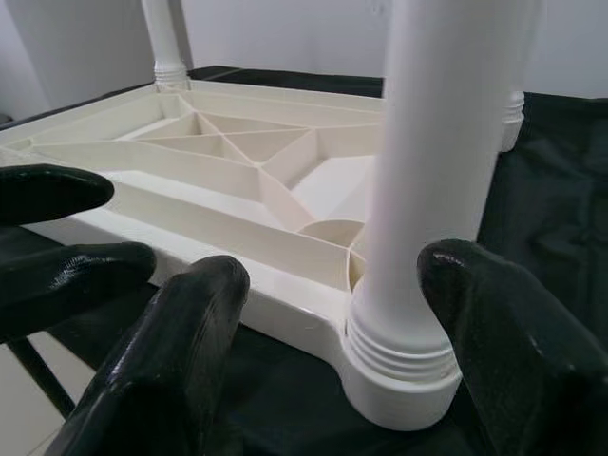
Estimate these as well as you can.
What's the depth of pixel column 212, row 323 in this frame in inches? Don't use digits.
Three inches.
what is distance of pixel column 9, row 178 to the camera
Report lengths in inches. Don't use digits.
Seven inches.
Could you check which is nearer to the camera, pixel column 107, row 279 or pixel column 554, row 395?
Pixel column 554, row 395.
What's farther from the viewpoint: pixel column 165, row 32 or pixel column 485, row 347?
Pixel column 165, row 32.
Give me the depth of pixel column 427, row 354. Report lengths in inches. Don't use digits.
Six inches.
how far away is pixel column 107, row 279 from pixel column 212, row 323
Report lengths in inches. Don't use digits.
Three inches.
